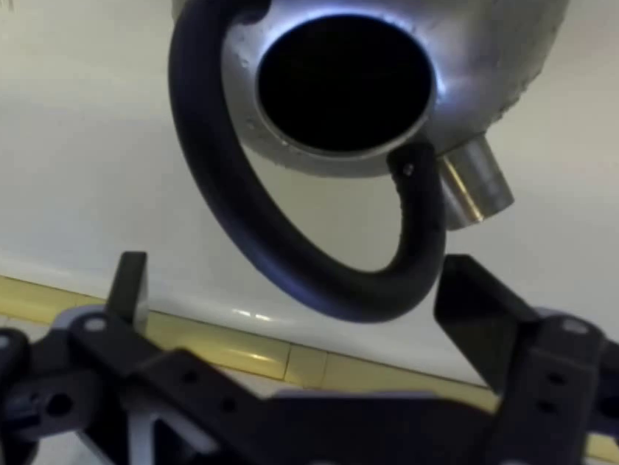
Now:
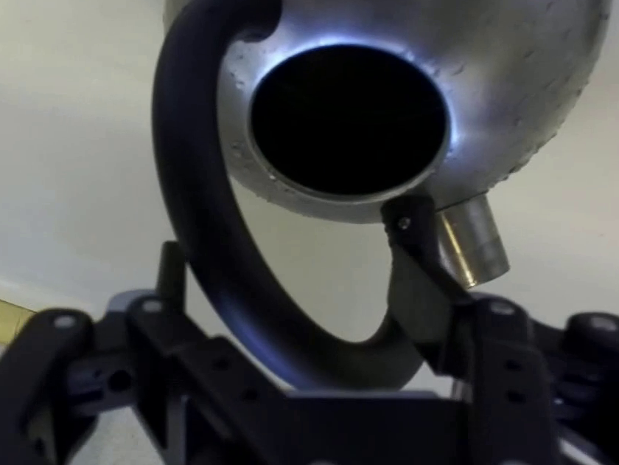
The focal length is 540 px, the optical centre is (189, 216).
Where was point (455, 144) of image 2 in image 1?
[442, 91]
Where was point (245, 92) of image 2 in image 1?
[250, 69]
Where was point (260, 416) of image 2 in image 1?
on the gripper
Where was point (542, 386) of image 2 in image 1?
on the gripper
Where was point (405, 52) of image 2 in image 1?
[383, 14]
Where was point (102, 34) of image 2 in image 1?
[119, 37]
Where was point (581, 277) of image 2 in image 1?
[600, 208]
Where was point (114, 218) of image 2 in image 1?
[150, 203]
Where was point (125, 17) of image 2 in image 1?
[138, 18]
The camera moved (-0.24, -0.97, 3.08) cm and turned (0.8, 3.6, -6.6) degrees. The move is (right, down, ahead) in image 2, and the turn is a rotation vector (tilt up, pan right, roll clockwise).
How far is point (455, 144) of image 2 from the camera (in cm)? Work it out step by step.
In image 1: (442, 91)
Lens distortion: small
Without the rotation = (442, 91) rotated by (-0.8, -3.6, 6.6) degrees = (413, 129)
Parallax in x = 413 - 455 = -42 px
Pixels from centre = 413 - 189 = 224 px
Depth = (focal length × move right - pixels from centre × move ahead) / parallax = (540 × (-0.24) - 224 × 3.08) / (-42) = (-129.6 - 689.92) / (-42) = -819.52 / (-42) = 19.5 cm
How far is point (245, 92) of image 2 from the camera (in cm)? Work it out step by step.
In image 1: (250, 69)
Lens distortion: small
Without the rotation = (250, 69) rotated by (-0.8, -3.6, 6.6) degrees = (232, 84)
Parallax in x = 232 - 245 = -13 px
Pixels from centre = 232 - 189 = 43 px
Depth = (focal length × move right - pixels from centre × move ahead) / parallax = (540 × (-0.24) - 43 × 3.08) / (-13) = (-129.6 - 132.44) / (-13) = -262.04 / (-13) = 20.2 cm
